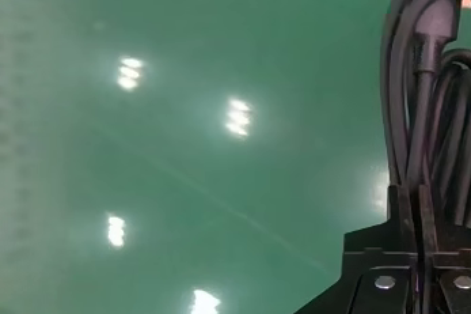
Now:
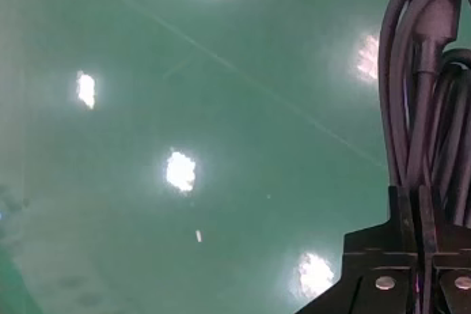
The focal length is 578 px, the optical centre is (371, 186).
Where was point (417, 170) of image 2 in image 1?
on the gripper
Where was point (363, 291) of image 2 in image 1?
on the gripper
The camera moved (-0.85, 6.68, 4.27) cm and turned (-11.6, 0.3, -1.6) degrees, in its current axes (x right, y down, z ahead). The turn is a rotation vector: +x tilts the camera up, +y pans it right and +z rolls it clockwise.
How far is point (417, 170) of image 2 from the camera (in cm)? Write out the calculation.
In image 1: it moves with the camera, so can't triangulate
Depth by eye ≈ 15.3 cm
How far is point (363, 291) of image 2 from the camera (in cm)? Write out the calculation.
In image 1: it moves with the camera, so can't triangulate
Depth by eye ≈ 11.6 cm
